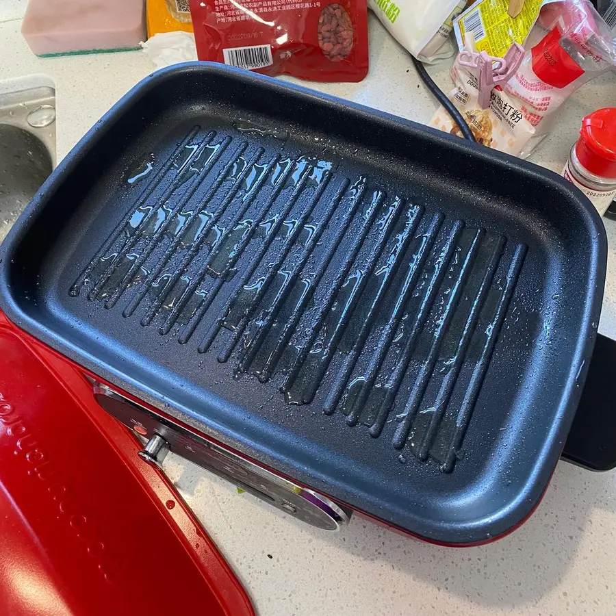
Measured from the camera, the farther of the barcode on package at (248,57) and the appliance control panel at (220,462) is the barcode on package.
The scene depth at the surface at (379,204) is 56.3 cm.
Of the surface at (307,358) and the plastic packaging bag at (487,120), the one sitting further away is the plastic packaging bag at (487,120).
Along the camera's viewing axis, the black power cord at (443,99) is 65.0 cm out.
The appliance control panel at (220,462) and the plastic packaging bag at (487,120) sit about 34.1 cm from each other.
From the viewpoint of this photo, the surface at (208,96) is 60.2 cm away.
In this image, the depth of the surface at (517,228) is roughly 54.6 cm.
